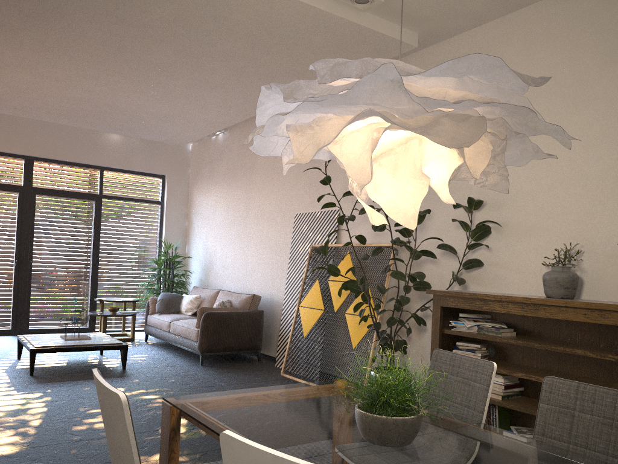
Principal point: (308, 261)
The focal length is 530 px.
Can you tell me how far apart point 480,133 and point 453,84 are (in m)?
0.29

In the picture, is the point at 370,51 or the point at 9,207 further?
the point at 9,207

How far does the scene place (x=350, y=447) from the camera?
1768 mm

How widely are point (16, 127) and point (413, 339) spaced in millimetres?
7149

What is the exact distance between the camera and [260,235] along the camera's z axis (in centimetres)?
786

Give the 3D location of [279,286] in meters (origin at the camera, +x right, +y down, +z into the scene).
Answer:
(-0.40, 0.34, 7.36)

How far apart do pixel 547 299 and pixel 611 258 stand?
1.93 feet

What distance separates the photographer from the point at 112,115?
7.91 metres

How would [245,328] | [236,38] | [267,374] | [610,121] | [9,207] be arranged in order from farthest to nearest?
[9,207] > [245,328] > [267,374] > [236,38] > [610,121]

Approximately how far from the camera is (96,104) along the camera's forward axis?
7.39 metres

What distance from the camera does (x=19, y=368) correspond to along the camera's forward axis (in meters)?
6.13

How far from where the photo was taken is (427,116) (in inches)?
61.2

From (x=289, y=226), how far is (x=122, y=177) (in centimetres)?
405

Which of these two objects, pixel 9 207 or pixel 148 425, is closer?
pixel 148 425

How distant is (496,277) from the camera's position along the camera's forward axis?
454 cm

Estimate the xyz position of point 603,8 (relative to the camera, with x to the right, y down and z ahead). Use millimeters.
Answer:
(2152, -1842, 3900)

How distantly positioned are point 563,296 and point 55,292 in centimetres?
803

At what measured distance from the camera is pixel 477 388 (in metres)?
2.45

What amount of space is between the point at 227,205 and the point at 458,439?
729cm

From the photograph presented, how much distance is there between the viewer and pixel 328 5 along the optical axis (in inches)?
174

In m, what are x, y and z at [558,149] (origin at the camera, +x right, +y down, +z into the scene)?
(1.93, -0.87, 4.14)

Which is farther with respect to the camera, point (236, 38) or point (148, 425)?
point (236, 38)

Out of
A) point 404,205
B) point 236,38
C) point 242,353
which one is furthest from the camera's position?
point 242,353
